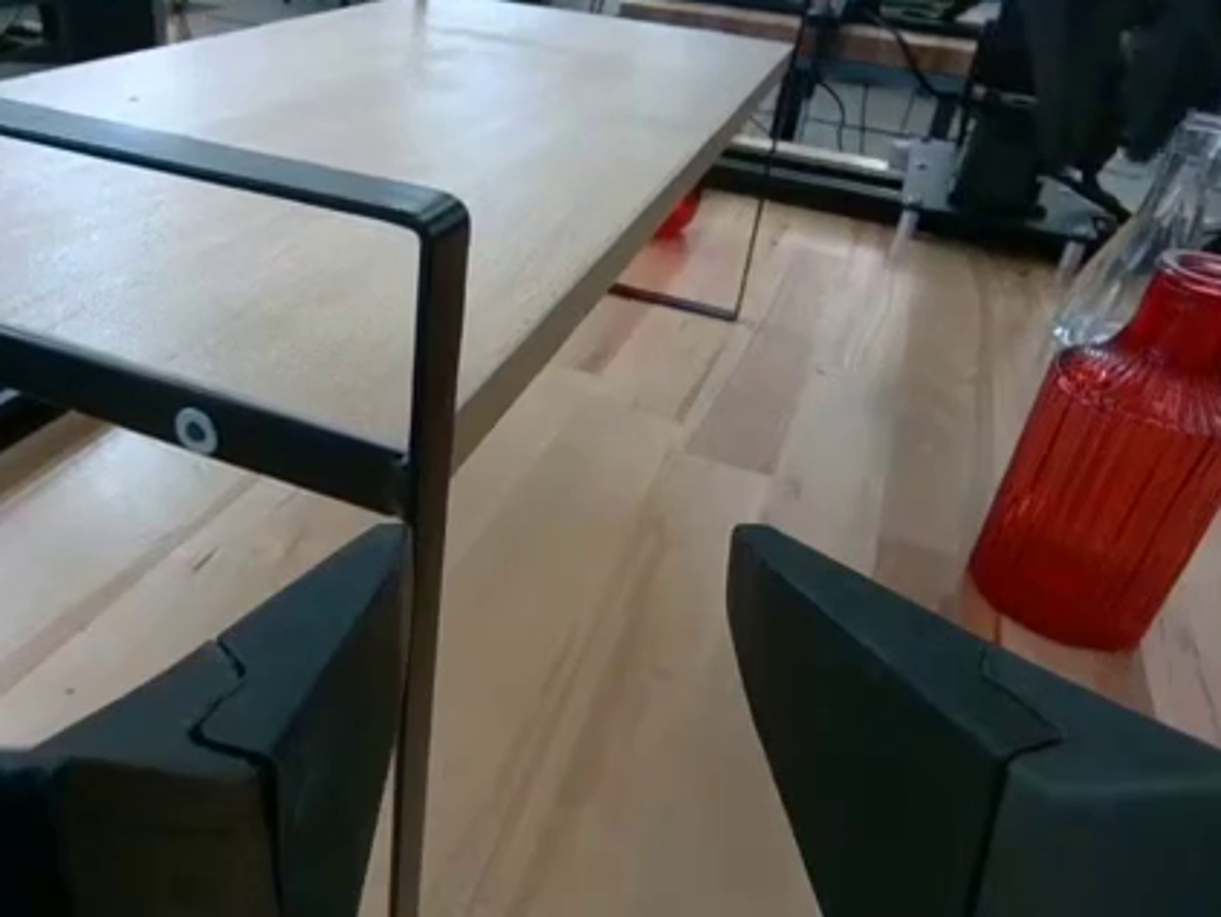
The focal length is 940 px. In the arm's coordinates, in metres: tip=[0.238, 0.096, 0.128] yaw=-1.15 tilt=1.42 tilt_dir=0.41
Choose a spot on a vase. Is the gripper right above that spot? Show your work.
Vase: pixel (1144, 426)
Going straight down, the gripper lands: below the image
Error right in the image ≈ 0.187 m
Error up in the image ≈ 0.155 m
Image right, in the arm's axes = (cos(yaw), sin(yaw)) = (cos(-1.15), sin(-1.15)) = (0.408, -0.913)
Image up, in the arm's axes = (-sin(yaw), cos(yaw)) = (0.913, 0.408)
Move = error right × image right + error up × image up = 0.187 × (0.408, -0.913) + 0.155 × (0.913, 0.408) = (0.218, -0.107) m
New position = tip + move = (0.238, 0.096) + (0.218, -0.107) = (0.456, -0.011) m
Length of the move = √(0.218² + (-0.107)²) = 0.243 m
Lined up (within 0.02 m)? 0.243 ≥ 0.02, so no
